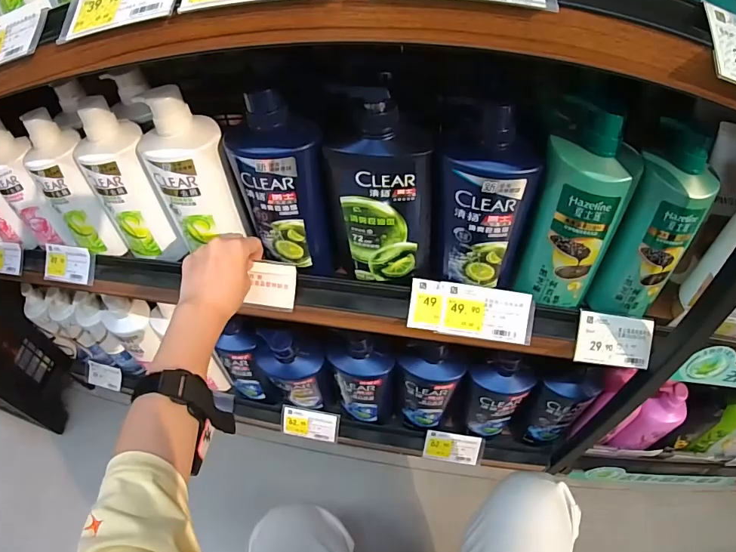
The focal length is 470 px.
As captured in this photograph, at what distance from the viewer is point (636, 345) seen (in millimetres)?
427

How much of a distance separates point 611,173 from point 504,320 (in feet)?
0.611

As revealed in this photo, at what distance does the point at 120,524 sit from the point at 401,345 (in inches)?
16.93

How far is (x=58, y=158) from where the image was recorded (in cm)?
41.0

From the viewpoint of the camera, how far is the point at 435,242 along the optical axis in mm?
438

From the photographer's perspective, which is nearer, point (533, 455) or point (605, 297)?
point (605, 297)

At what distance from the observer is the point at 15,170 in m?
0.428

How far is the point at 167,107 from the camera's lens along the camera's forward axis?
0.376 m

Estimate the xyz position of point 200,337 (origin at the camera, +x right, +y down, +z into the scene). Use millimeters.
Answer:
(-137, 50, 362)

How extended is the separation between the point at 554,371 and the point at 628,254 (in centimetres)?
23.8

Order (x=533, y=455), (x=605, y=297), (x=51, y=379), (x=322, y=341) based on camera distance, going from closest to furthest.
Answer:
(x=605, y=297), (x=322, y=341), (x=533, y=455), (x=51, y=379)

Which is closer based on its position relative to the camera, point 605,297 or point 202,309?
point 202,309

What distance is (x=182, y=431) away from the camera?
0.959ft

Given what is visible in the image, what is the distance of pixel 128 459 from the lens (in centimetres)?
25.1

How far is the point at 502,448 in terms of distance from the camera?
0.702m

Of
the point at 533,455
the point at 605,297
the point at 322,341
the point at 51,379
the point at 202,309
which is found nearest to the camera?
the point at 202,309

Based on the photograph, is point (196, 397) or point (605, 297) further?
point (605, 297)

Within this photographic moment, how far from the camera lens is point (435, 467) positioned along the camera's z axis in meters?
0.789

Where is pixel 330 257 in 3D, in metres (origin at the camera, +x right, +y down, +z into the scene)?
(-0.041, -0.020, 0.507)

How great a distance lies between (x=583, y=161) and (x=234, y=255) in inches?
12.23

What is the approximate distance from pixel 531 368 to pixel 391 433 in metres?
0.278

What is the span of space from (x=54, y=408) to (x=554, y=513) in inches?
38.56

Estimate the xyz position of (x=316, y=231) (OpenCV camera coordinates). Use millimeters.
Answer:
(-51, -44, 461)
